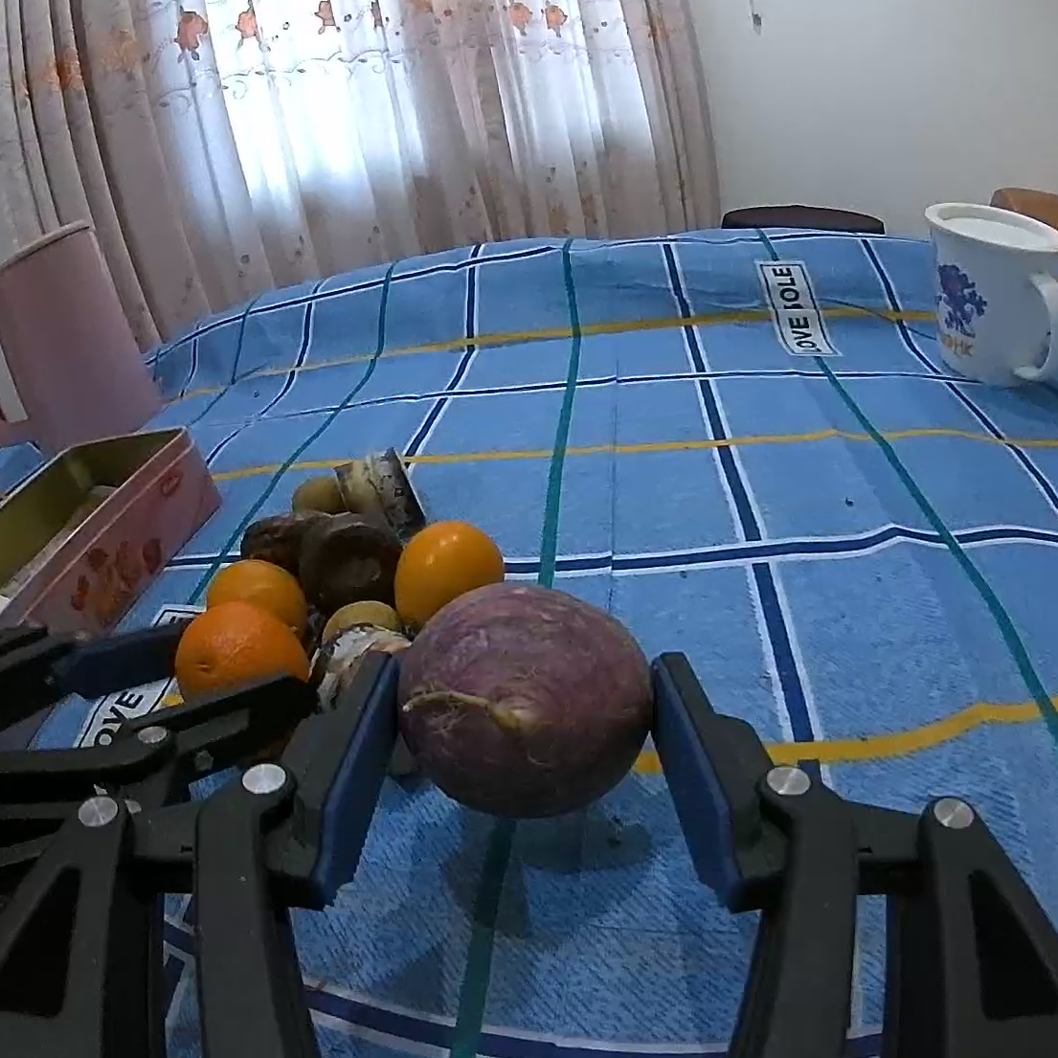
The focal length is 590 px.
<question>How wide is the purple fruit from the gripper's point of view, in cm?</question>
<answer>4.6 centimeters.</answer>
